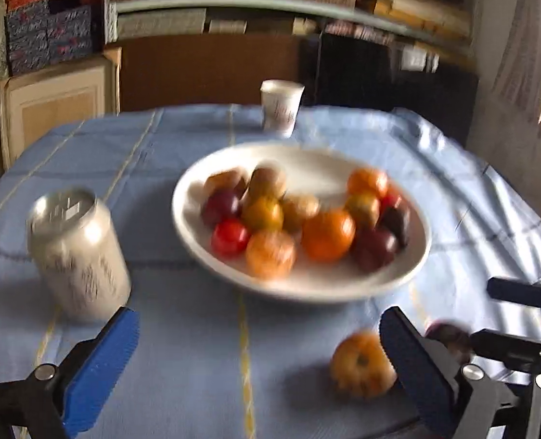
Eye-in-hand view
Seen from the camera, which is farther off, the surface at (387, 347) or the cloth-covered tabletop at (191, 373)?
A) the cloth-covered tabletop at (191, 373)
B) the surface at (387, 347)
A) the cloth-covered tabletop at (191, 373)

I want to know how far the cloth-covered tabletop at (191, 373) is from the surface at (226, 144).
A) 36.4 centimeters
B) 64.5 centimeters
C) 114.4 centimeters
D) 202.9 centimeters
A) 36.4 centimeters

I need to know which of the surface at (23, 375) and the surface at (26, 91) is farther from the camera.
A) the surface at (26, 91)
B) the surface at (23, 375)
A) the surface at (26, 91)

Could you check which is nearer to the camera, the surface at (135, 398) or the surface at (226, 144)?
A) the surface at (135, 398)
B) the surface at (226, 144)
A) the surface at (135, 398)

Between the surface at (366, 371) and the surface at (380, 194), what's closest to the camera?
A) the surface at (366, 371)
B) the surface at (380, 194)
A) the surface at (366, 371)

